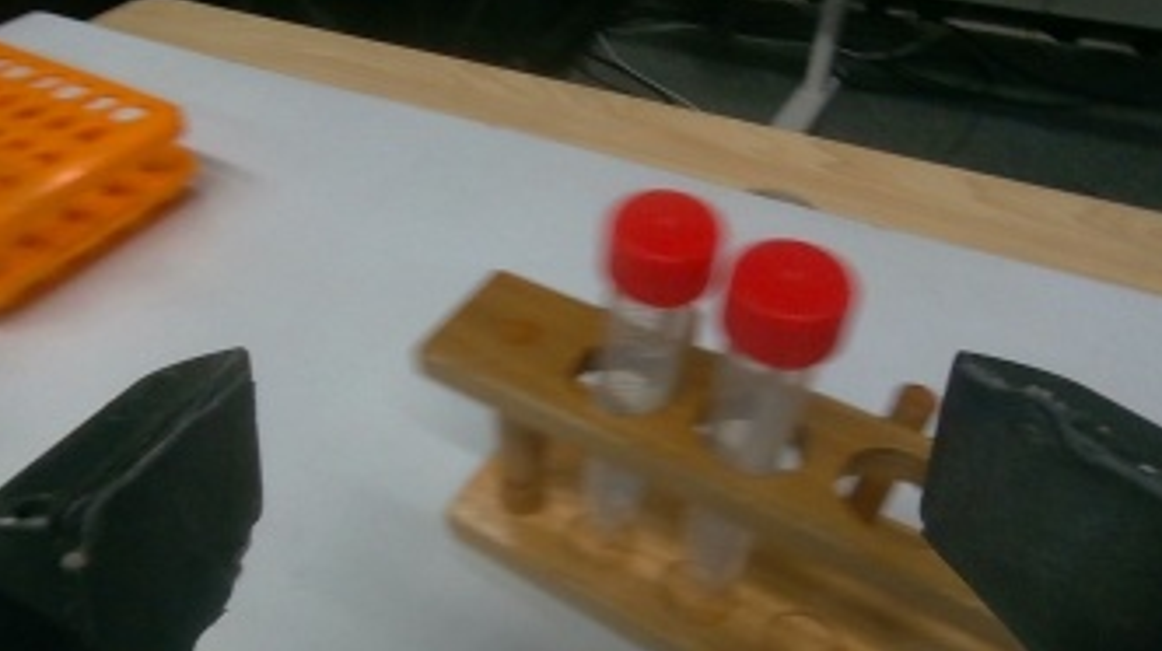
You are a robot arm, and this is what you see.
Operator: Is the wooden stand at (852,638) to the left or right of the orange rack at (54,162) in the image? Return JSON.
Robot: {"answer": "right"}
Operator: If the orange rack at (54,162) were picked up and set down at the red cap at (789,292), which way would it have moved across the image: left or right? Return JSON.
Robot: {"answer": "right"}
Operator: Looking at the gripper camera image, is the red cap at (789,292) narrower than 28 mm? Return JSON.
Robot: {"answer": true}
